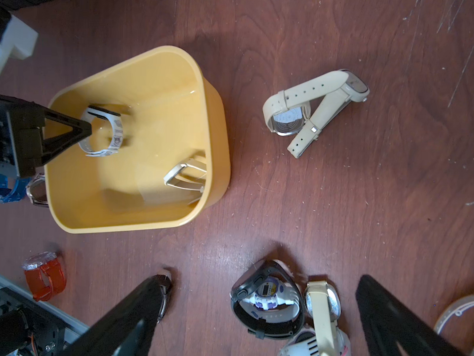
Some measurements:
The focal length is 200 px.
Operator: How should I move, left or right, to get my gripper in line with the cream watch located at (332,107)?
Robot: right
Operator: how much distance between gripper fingers and the white patterned watch located at (108,132)
Answer in centimeters. Leave out the unit.
Robot: 31.2
Operator: Does reaching the silver-banded watch located at (185,178) mean moving the hand left or right?
Robot: left
Operator: How far should the fingers shift up or down, in the wrist frame, to be in line with the cream watch located at (332,107) (centimeters)? Leave out the unit. Positive means up.
Robot: +5.9
